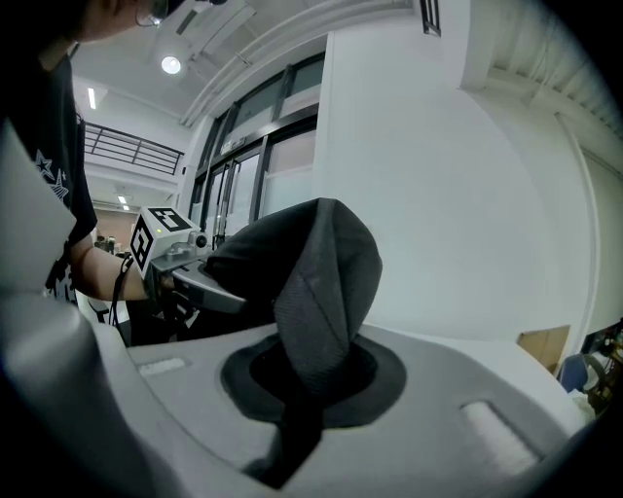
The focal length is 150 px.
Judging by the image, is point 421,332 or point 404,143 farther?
point 404,143

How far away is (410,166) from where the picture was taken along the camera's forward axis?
69.0 cm

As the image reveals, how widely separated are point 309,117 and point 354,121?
77.4cm

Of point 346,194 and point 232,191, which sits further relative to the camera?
point 232,191

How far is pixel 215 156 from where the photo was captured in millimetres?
2388

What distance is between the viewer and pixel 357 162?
32.93 inches

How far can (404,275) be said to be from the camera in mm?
691

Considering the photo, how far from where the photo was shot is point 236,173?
2000mm

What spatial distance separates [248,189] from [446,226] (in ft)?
6.761

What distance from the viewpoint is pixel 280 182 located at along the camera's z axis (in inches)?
61.62

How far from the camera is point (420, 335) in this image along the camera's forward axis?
23.25 inches

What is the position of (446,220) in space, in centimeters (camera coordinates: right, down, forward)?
(68.8, -13.3, 60.0)

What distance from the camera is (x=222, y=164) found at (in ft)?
7.209

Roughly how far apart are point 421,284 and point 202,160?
14.678 ft

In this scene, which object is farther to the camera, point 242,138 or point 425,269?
point 242,138

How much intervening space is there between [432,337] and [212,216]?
304.5 centimetres

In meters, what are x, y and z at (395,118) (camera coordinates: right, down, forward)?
(0.548, -0.849, 0.713)
